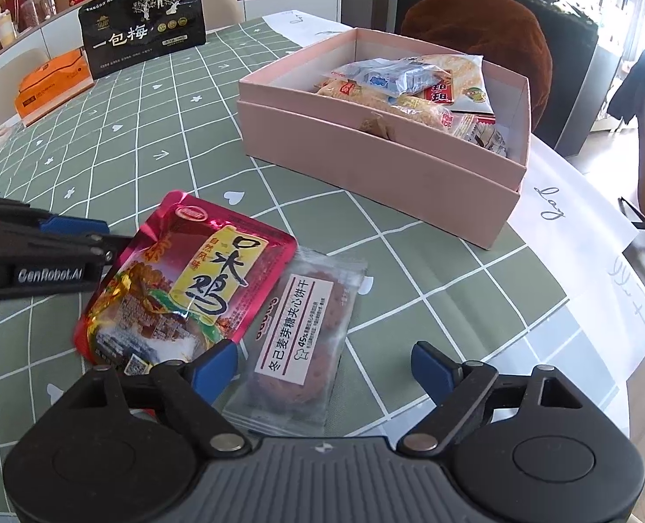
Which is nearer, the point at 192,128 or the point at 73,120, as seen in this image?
the point at 192,128

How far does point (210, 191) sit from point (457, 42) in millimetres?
899

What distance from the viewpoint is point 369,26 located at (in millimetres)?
2633

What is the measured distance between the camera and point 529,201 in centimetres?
22.8

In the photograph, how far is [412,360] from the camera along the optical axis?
13.4 cm

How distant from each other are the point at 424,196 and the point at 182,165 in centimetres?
19.3

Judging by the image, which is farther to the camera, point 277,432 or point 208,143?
point 208,143

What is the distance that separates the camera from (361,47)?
31.0 centimetres

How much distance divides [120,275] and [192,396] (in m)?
0.121

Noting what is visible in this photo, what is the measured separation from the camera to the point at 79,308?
16.8cm

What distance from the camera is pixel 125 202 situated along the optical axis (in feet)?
0.744

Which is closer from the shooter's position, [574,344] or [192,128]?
[574,344]

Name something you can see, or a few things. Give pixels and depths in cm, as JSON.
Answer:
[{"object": "biscuit packet", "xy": [302, 342], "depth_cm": 16.2}, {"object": "red packet", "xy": [188, 285], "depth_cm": 16.2}]

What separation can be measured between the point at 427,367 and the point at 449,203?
0.112 meters

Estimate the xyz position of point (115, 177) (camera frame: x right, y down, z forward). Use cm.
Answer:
(-18.6, -7.7, 24.6)

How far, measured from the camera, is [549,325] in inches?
6.48

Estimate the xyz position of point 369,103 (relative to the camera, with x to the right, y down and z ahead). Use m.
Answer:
(0.036, -0.122, 0.229)

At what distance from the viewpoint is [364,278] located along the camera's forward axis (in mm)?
185
